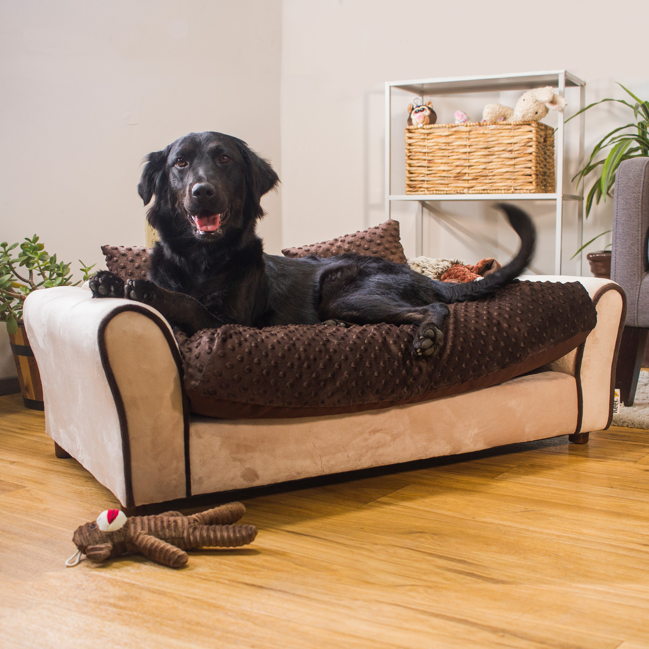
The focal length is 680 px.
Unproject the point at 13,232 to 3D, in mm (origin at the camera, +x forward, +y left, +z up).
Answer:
(2768, 1271, 378)

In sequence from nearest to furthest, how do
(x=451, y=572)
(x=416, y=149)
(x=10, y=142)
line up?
(x=451, y=572), (x=10, y=142), (x=416, y=149)

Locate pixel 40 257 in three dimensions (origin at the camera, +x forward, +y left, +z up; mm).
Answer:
(2537, 1066, 253)

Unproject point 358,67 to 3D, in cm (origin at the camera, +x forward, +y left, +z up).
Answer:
(416, -21, 158)

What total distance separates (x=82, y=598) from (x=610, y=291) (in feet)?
5.33

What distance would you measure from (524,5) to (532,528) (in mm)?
3199

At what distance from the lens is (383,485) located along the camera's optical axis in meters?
1.73

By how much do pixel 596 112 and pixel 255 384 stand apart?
298 cm

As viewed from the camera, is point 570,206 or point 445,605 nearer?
point 445,605

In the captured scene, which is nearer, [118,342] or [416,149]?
[118,342]

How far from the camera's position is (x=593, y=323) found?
195cm

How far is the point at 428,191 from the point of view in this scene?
3.53m

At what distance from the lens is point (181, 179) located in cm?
176

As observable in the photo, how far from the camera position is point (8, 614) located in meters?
1.09

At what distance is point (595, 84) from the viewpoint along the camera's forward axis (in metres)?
3.60

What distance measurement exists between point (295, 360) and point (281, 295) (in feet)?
1.44

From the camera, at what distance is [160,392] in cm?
143

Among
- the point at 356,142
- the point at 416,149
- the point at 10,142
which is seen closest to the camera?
the point at 10,142

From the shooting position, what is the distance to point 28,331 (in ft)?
6.29

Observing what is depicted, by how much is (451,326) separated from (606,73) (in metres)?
2.55

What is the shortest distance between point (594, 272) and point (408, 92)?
5.00ft

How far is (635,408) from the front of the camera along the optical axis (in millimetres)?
2520

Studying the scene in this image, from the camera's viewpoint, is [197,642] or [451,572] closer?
[197,642]
